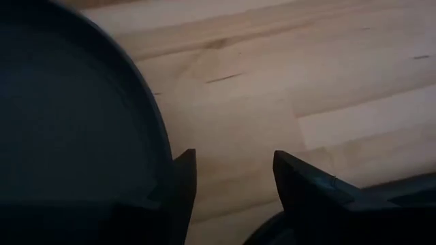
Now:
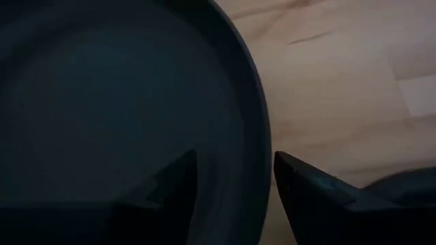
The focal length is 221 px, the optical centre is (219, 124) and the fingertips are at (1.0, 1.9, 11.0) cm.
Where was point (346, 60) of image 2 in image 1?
[256, 99]
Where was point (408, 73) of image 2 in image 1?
[305, 111]
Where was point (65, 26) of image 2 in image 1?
out of view
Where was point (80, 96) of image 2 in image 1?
out of view
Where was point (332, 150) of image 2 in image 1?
[248, 184]
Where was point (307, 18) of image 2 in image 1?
[222, 58]
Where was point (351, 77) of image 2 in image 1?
[261, 114]
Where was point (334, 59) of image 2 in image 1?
[246, 98]
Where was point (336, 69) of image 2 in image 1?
[248, 107]
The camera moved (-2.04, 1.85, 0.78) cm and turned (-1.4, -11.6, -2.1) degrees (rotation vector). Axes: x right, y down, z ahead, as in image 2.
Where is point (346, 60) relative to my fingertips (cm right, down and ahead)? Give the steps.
Same point in image 1: (256, 99)
Lens distortion: small
Without the rotation = (256, 99) rotated by (1.4, 11.6, 2.1) degrees = (306, 94)
Parallax in x = 306 - 346 = -40 px
Pixels from centre = 306 - 219 = 87 px
Depth = (focal length * move right - pixels from centre * move ahead) / parallax = (221 * (-2.04) - 87 * 0.78) / (-40) = (-450.84 - 67.86) / (-40) = -518.7 / (-40) = 13.0 cm
Right of the camera = (x - centre x) * depth / focal length = (346 - 219) * 13.0 / 221 = 7.5 cm
Down from the camera = (y - centre y) * depth / focal length = (60 - 124) * 13.0 / 221 = -3.8 cm
From the fingertips = (right, down, depth) - fingertips = (7.5, -3.8, 13.0) - (1.0, 1.9, 11.0) = (6.5, -5.7, 2.0) cm
Between the fingers? no
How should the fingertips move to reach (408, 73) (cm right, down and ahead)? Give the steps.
Same point in image 1: (305, 111)
Lens distortion: small
Without the rotation = (305, 111) rotated by (1.4, 11.6, 2.1) degrees = (363, 108)
Parallax in x = 363 - 408 = -45 px
Pixels from centre = 363 - 219 = 144 px
Depth = (focal length * move right - pixels from centre * move ahead) / parallax = (221 * (-2.04) - 144 * 0.78) / (-45) = (-450.84 - 112.32) / (-45) = -563.16 / (-45) = 12.5 cm
Right of the camera ~ 10.8 cm
Down from the camera ~ -3.0 cm
From the fingertips = (right, down, depth) - fingertips = (10.8, -3.0, 12.5) - (1.0, 1.9, 11.0) = (9.8, -4.9, 1.5) cm
Between the fingers? no
